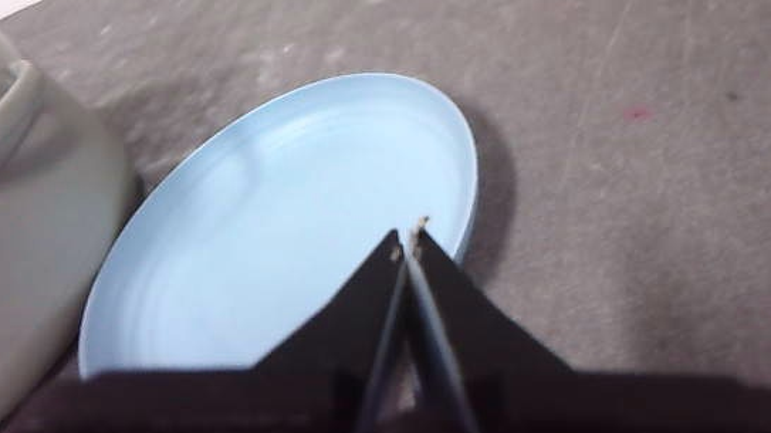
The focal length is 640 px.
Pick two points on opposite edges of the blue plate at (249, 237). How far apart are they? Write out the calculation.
Actual size: about 19.9 cm
Edges: (83, 324), (468, 126)
Size in pixels = sqrt((468 - 83)^2 + (324 - 126)^2) = 433 px
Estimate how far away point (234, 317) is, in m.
0.29
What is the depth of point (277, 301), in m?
0.29
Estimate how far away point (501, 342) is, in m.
0.09
